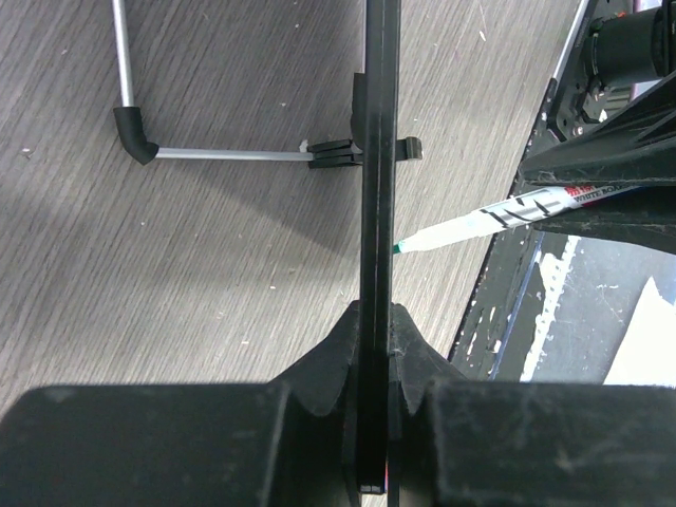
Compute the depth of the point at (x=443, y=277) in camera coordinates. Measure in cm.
roughly 35.3 centimeters
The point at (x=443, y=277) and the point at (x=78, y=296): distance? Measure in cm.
roughly 24.1 centimeters
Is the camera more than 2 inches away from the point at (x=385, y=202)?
yes
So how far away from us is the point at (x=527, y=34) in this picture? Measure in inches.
roughly 14.8 inches
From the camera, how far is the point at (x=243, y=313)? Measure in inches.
roughly 10.3 inches
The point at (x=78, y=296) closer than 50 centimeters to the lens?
yes
